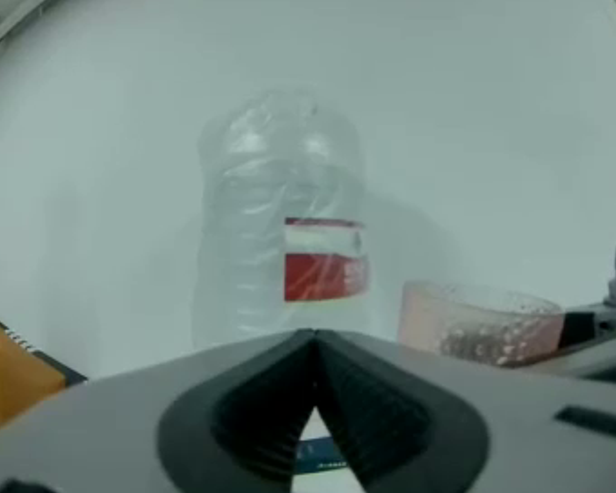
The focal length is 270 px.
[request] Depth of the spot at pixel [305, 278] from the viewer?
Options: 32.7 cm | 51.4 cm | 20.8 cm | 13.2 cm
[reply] 32.7 cm
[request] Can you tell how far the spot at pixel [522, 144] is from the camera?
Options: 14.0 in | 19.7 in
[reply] 19.7 in
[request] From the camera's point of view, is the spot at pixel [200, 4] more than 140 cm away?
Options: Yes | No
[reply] No
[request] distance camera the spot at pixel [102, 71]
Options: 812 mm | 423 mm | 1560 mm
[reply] 812 mm
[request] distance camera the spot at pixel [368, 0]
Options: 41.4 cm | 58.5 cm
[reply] 58.5 cm
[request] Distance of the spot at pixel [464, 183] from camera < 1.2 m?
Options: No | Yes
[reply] Yes
